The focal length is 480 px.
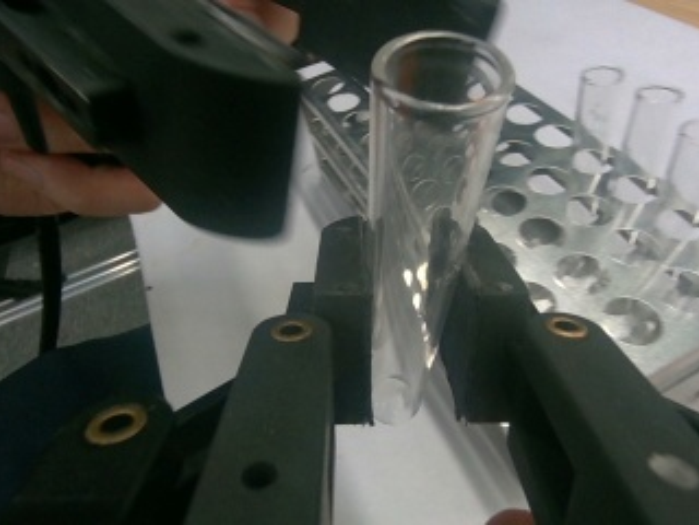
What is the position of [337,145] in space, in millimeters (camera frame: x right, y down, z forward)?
(-6, -64, 262)

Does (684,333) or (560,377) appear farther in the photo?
(684,333)

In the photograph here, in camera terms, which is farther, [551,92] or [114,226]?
[114,226]

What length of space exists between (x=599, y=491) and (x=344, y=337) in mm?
43

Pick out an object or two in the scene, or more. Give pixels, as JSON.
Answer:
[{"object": "clear glass test tube", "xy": [427, 197]}]

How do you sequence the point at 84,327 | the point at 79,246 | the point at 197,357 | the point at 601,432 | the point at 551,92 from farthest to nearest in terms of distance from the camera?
the point at 79,246, the point at 84,327, the point at 551,92, the point at 197,357, the point at 601,432

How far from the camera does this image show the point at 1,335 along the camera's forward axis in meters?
1.175

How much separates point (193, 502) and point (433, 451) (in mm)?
177

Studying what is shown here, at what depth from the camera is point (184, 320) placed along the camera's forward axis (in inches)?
10.94

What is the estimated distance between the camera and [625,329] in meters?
0.149

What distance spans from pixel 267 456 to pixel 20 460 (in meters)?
0.313

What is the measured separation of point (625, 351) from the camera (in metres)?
0.144

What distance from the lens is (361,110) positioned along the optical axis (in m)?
0.259

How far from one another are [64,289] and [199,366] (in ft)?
3.888

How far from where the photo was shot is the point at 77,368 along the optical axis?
330 mm

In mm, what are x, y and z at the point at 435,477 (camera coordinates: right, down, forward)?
(36, 91, 198)

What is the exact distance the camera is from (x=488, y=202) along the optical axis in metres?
0.196

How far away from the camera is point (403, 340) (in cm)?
9.2
